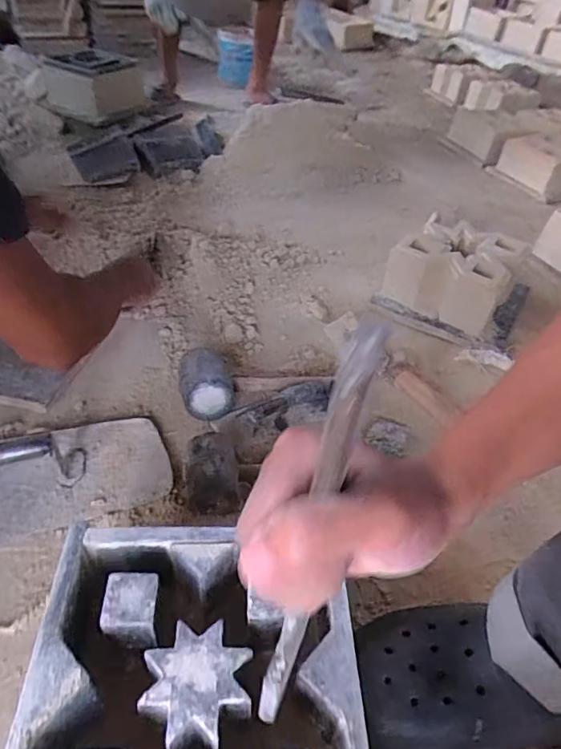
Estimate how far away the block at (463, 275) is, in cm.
96.0
